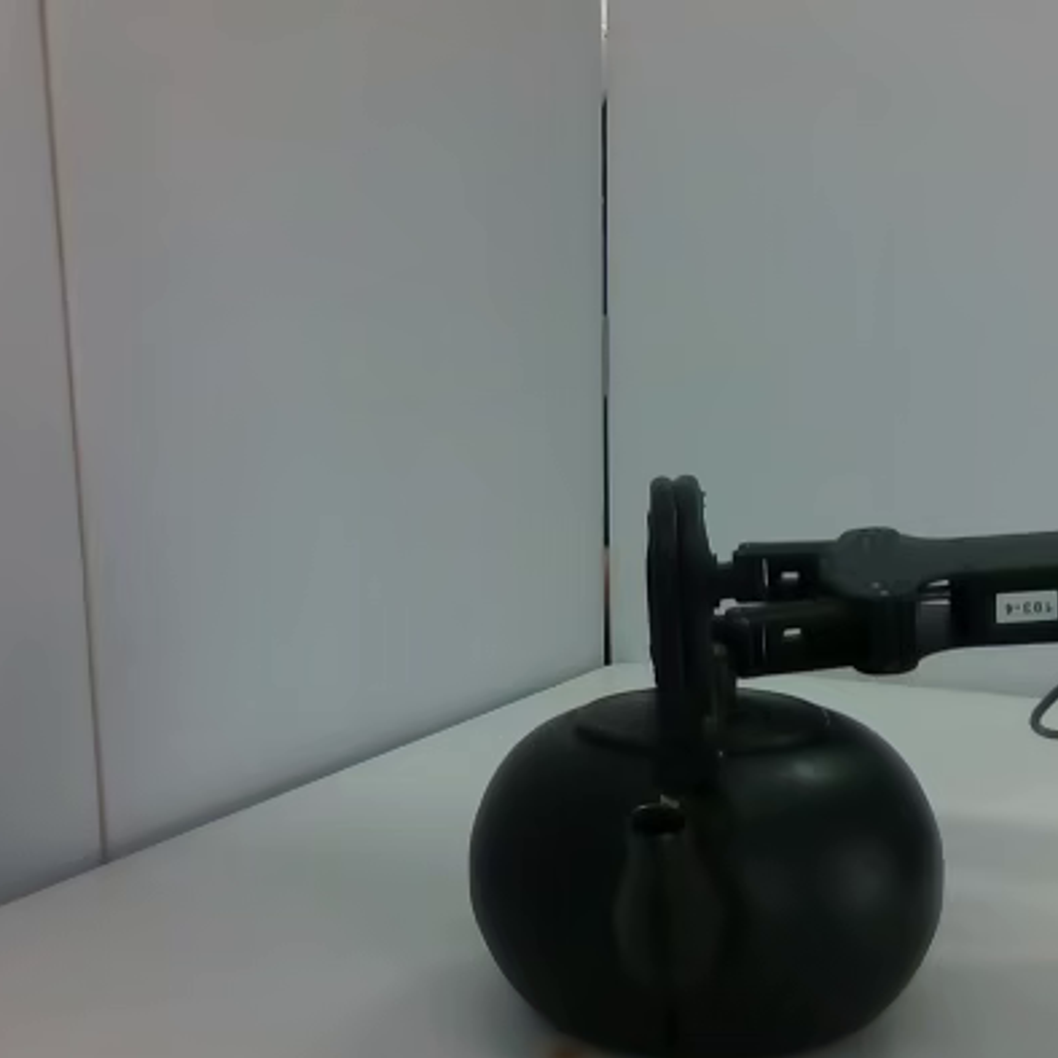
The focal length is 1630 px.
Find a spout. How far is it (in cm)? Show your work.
Position in the image: (664, 900)
Edge pixels: (616, 899), (720, 899)
Apparent size = 720 - 616 = 104 px
Physical size: about 2.7 cm
Distance from the camera = focal length * physical size / apparent size = 1630 * 2.7 / 104 = 42.3 cm
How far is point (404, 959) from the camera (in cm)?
53.3
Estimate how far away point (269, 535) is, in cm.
71.2
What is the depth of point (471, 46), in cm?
79.5
